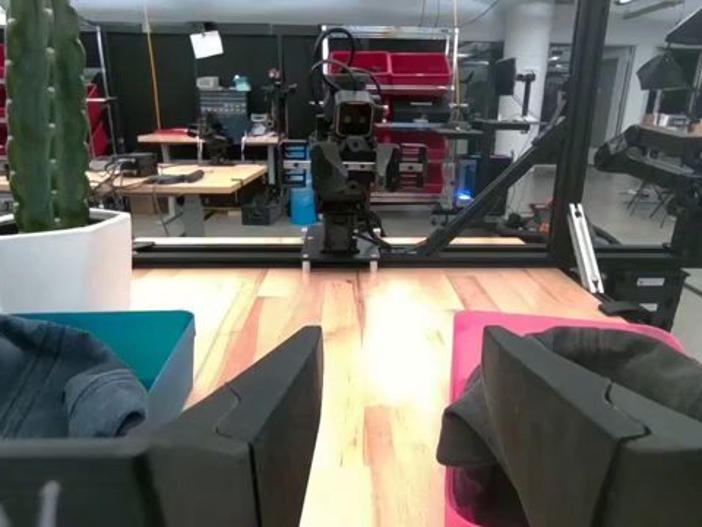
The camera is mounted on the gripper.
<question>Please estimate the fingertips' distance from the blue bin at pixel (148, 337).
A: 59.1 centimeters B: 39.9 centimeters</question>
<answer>B: 39.9 centimeters</answer>
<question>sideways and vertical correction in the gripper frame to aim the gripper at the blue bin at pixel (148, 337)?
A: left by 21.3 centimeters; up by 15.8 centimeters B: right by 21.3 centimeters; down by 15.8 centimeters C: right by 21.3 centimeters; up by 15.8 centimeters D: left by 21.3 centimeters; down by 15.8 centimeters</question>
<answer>D: left by 21.3 centimeters; down by 15.8 centimeters</answer>
